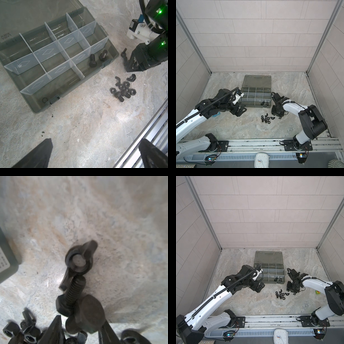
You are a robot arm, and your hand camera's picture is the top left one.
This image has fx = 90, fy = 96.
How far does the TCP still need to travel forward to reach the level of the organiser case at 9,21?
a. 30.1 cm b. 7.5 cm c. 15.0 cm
a
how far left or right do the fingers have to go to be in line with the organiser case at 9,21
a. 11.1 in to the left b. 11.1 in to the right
a
